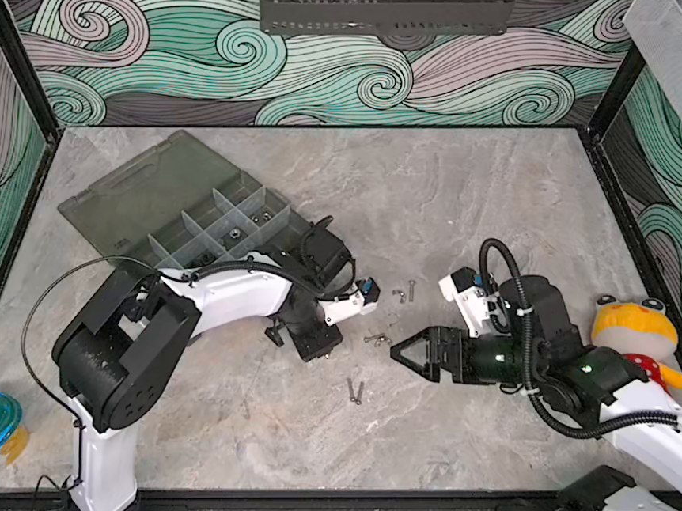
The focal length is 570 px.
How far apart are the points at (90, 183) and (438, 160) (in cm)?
70.3
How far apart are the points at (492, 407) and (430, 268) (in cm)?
24.9
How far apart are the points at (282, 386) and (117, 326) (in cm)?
41.7
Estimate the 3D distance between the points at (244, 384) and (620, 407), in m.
0.53
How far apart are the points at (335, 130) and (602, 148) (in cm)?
59.3
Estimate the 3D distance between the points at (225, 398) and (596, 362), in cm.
52.0
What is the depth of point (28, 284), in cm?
99.6
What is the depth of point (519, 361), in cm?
67.3
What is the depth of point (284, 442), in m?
0.83
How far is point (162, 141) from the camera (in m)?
1.21
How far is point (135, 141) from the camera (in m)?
1.22
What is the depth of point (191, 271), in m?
0.57
